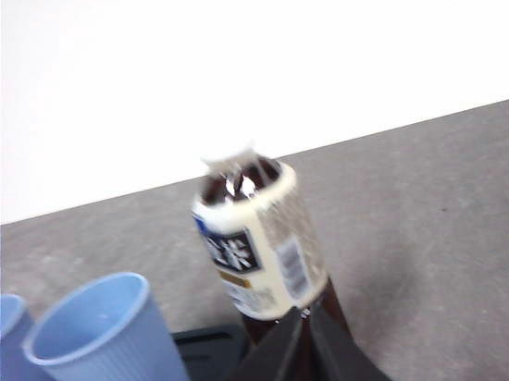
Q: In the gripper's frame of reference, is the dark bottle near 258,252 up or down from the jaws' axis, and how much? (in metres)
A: It's 0.026m down in the gripper's frame.
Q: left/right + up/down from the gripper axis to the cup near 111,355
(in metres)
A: Translate 0.118m to the left and 0.098m down.
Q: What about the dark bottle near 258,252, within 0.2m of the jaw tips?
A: yes
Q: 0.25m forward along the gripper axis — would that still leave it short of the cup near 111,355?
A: no
